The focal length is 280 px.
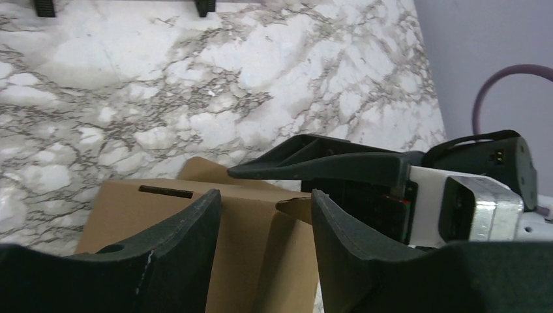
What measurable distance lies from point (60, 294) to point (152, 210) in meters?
0.145

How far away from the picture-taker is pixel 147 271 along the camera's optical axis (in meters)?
0.064

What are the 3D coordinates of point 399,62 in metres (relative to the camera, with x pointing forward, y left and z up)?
(0.626, -0.268, 0.216)

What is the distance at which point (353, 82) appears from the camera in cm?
50.8

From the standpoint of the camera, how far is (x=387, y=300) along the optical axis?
5.5 cm

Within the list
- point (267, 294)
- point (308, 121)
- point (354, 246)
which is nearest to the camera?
point (354, 246)

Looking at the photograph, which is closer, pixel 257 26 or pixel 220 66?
pixel 220 66

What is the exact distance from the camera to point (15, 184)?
215 mm

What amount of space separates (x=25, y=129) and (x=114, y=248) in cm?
22.2

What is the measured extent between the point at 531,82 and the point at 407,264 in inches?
32.34

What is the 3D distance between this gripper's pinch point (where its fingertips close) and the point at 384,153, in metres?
0.088

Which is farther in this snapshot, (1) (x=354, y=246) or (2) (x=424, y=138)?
(2) (x=424, y=138)

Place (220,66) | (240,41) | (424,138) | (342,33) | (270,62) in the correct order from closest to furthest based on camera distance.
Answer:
(220,66), (240,41), (270,62), (342,33), (424,138)

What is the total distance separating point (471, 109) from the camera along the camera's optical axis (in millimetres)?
725

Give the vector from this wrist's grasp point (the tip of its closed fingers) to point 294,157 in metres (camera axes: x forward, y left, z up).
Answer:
(0.071, -0.019, 0.021)

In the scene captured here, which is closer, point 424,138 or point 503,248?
point 503,248

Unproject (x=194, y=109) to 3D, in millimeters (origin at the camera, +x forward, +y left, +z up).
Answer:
(313, 94, 56)

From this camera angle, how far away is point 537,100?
0.631 m

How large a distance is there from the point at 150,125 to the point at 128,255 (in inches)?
9.58

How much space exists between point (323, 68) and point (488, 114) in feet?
1.696

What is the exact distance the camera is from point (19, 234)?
21.4 centimetres

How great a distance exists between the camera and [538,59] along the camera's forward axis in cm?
60.7

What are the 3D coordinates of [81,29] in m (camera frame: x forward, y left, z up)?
(0.252, 0.178, 0.117)

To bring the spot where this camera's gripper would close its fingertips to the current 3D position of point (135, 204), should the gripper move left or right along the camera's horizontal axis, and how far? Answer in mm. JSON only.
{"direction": "left", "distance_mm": 90}

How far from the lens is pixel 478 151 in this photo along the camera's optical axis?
221 millimetres

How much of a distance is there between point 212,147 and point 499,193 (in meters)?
0.262

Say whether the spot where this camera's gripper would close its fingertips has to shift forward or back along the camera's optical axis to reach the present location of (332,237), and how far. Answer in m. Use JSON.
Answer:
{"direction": "back", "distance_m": 0.058}
